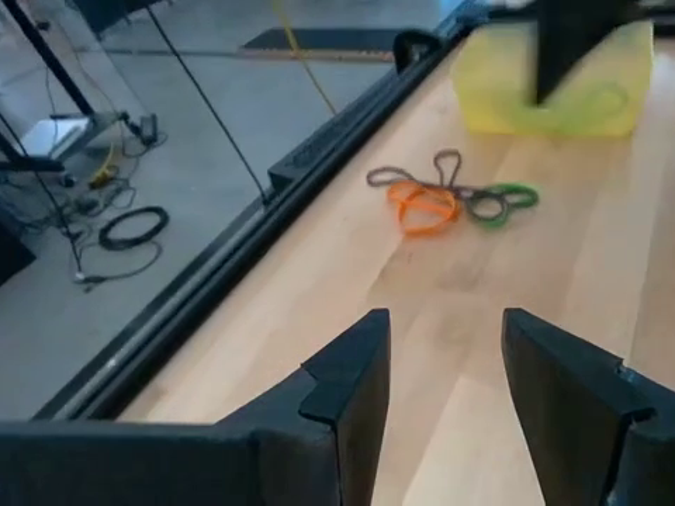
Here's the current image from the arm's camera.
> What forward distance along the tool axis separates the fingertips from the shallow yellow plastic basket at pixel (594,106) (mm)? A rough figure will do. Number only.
353
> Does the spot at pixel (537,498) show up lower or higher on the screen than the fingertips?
lower
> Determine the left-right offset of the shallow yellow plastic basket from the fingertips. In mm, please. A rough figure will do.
165 to the right
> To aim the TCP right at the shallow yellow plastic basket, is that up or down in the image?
up
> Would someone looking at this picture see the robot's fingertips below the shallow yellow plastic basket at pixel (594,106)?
yes
